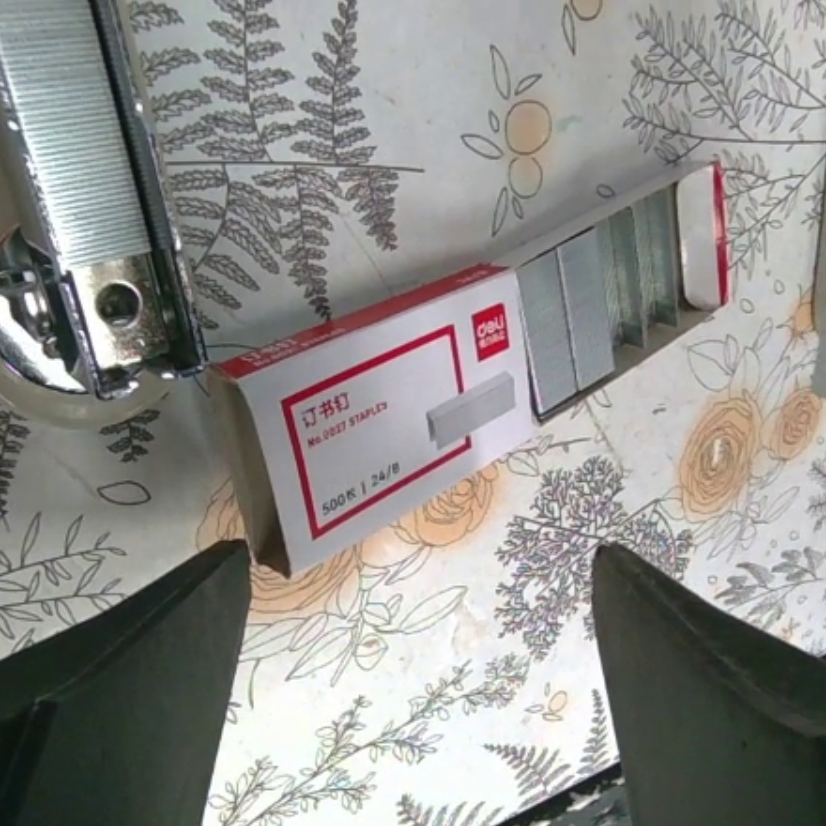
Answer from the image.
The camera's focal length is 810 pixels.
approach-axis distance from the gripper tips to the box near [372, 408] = 1.8 cm
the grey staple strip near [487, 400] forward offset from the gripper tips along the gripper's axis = 3.5 cm
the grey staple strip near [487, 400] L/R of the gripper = Right
